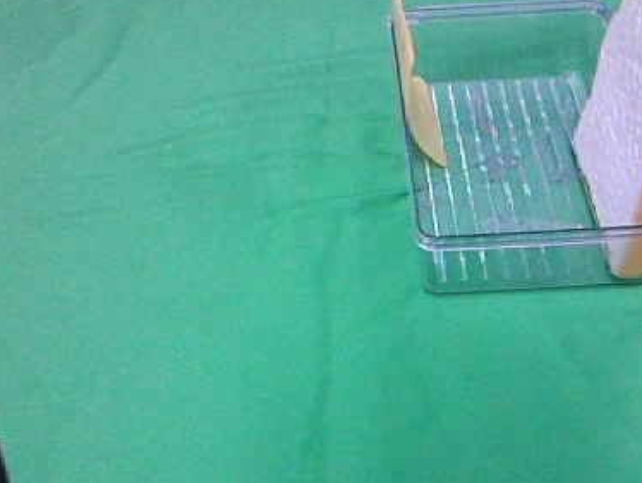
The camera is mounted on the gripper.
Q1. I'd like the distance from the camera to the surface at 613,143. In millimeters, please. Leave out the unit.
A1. 429

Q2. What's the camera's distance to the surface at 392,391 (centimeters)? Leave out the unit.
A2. 40.7

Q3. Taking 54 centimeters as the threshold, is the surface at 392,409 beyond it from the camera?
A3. No.

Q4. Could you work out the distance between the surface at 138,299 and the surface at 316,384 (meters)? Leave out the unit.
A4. 0.110

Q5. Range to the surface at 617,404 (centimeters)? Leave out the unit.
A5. 39.4

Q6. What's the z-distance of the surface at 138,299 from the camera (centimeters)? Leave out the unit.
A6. 45.2

